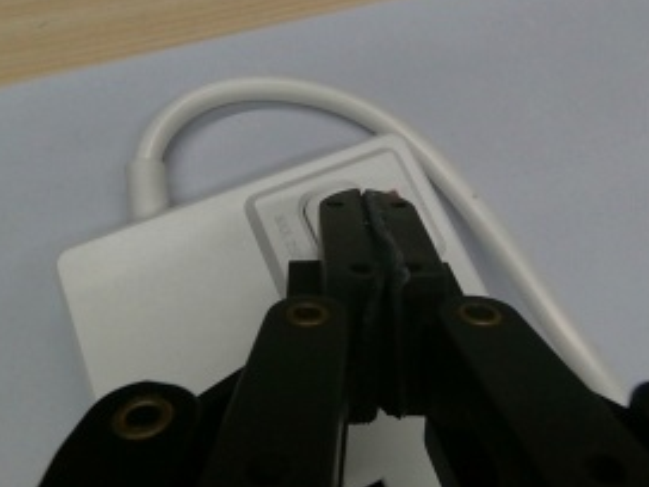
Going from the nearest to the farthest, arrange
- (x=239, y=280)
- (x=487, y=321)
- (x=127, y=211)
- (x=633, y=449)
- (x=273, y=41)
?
1. (x=633, y=449)
2. (x=487, y=321)
3. (x=239, y=280)
4. (x=127, y=211)
5. (x=273, y=41)

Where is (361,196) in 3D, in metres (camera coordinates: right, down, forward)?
(0.008, -0.010, 0.109)

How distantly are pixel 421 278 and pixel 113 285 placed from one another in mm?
67

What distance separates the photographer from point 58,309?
131mm

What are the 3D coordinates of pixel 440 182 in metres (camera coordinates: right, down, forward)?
(0.032, -0.017, 0.143)

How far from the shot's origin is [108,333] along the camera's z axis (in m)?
0.107

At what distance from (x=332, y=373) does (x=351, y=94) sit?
0.351 ft

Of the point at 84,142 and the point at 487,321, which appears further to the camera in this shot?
the point at 84,142

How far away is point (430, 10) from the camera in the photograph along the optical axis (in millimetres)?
170

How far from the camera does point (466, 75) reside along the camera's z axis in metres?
0.163

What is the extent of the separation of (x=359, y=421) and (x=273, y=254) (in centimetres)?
4.4

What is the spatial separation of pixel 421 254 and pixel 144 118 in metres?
0.102

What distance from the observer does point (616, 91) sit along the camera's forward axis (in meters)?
0.166

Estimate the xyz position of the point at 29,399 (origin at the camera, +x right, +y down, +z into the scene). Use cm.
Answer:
(-7.0, 3.7, 12.4)

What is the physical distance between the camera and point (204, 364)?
0.107 m

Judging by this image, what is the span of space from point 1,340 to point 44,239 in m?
0.027

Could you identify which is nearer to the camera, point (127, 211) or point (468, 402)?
point (468, 402)

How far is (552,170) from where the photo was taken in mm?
155

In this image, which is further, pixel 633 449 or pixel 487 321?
pixel 487 321

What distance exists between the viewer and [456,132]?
15.7 cm

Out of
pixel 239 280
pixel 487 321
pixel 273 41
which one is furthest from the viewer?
pixel 273 41

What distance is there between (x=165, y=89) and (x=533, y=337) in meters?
0.126

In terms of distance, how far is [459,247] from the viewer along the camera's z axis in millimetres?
118
